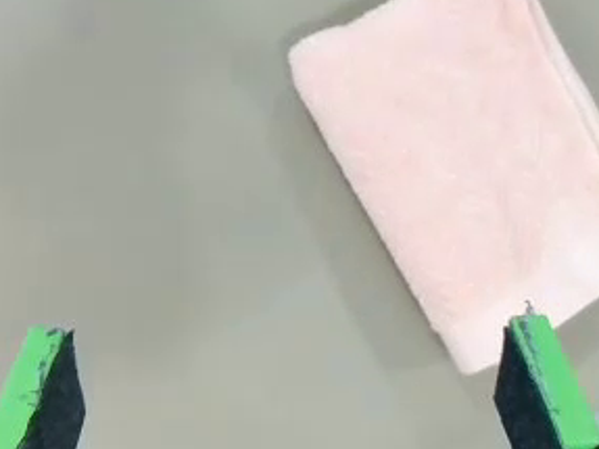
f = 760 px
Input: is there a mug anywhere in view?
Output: no, there's no mug
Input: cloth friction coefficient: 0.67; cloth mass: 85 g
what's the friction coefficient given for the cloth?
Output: it's 0.67
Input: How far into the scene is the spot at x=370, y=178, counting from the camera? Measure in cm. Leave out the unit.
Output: 52
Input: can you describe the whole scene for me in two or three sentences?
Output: a folded pale pink cloth, probably a towel, lies at an angle on a plain grey surface towards the upper right. two gripper fingers in green and black poke in at the bottom left and bottom right corners. the rest of the surface is empty.
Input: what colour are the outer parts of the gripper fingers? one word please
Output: green
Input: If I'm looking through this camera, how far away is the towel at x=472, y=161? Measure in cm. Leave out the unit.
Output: 52
